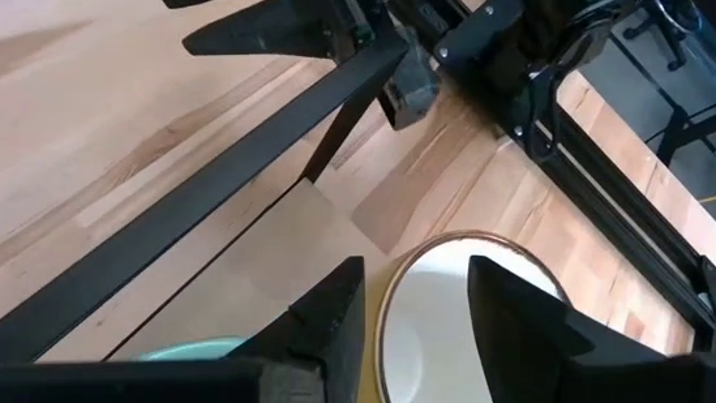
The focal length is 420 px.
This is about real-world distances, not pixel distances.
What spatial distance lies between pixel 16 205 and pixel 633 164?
0.593 metres

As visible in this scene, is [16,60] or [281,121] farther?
[16,60]

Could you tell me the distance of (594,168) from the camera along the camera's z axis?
17.79 inches

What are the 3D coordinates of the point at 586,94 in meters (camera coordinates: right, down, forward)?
(0.285, -0.134, 0.514)

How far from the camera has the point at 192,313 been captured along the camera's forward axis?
22.4 centimetres

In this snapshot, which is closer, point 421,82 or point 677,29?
point 421,82

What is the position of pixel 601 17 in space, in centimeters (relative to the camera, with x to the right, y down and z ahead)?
(18.7, -14.1, 31.4)

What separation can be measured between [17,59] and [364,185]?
0.791 ft

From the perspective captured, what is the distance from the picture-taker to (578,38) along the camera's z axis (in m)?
0.331

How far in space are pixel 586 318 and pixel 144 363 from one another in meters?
0.066

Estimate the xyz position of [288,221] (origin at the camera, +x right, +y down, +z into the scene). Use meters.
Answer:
(-0.041, 0.012, 0.261)

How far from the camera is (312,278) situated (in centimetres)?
25.4

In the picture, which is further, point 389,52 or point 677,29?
point 677,29

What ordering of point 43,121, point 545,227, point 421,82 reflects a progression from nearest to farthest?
point 421,82 < point 43,121 < point 545,227

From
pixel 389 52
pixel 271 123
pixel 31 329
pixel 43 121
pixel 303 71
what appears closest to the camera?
pixel 31 329

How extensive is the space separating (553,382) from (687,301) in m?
0.504

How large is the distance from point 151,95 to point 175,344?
0.579 ft

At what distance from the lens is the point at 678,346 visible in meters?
0.431

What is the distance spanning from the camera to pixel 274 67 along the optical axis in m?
0.349

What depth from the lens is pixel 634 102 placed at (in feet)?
6.797

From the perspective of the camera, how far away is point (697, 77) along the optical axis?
2.441 metres

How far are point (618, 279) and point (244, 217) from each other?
0.381 metres

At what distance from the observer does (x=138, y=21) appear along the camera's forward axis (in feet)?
1.038
